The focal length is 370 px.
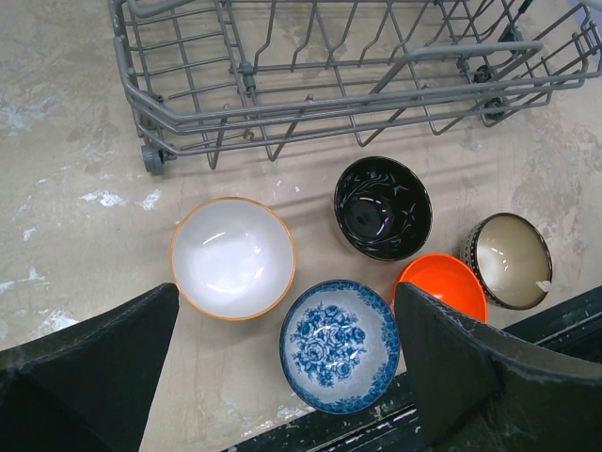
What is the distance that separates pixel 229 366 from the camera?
1.171 ft

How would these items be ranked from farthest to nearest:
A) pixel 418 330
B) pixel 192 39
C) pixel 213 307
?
1. pixel 192 39
2. pixel 213 307
3. pixel 418 330

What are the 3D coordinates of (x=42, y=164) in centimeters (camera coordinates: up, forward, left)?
(6.2, 34.6, 25.1)

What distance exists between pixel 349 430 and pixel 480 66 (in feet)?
1.751

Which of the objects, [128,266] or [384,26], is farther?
[384,26]

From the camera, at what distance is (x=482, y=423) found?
78 mm

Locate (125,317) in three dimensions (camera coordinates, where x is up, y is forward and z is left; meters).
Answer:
(-0.025, 0.104, 0.052)

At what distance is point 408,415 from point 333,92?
0.390 meters

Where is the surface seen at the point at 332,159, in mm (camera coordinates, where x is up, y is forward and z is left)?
(84, 442, -33)

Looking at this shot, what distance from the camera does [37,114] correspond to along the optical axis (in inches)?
13.93

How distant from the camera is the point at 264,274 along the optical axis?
1.189 ft

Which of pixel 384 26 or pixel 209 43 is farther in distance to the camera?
pixel 384 26

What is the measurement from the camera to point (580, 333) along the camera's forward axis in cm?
50.3

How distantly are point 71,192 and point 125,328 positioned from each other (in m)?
0.306

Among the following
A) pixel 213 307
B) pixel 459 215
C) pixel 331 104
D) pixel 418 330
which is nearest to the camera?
pixel 418 330

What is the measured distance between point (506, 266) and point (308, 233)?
0.852 ft

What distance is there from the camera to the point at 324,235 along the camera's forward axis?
41.8 cm

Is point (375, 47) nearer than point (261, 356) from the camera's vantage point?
No

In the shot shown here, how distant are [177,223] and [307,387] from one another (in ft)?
0.670

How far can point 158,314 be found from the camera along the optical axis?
0.420 ft

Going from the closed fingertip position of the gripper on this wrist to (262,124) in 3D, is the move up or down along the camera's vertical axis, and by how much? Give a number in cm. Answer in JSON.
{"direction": "up", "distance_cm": 10.3}

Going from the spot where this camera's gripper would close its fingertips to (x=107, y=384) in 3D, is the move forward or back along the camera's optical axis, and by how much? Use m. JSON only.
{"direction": "back", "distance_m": 0.054}

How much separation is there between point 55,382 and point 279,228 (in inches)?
11.03

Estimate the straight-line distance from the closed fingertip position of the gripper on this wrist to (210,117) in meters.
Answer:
0.141

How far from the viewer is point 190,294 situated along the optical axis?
1.046 ft

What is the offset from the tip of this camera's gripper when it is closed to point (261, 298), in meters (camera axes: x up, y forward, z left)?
(-0.040, 0.195, 0.034)

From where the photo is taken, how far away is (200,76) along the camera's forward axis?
413 millimetres
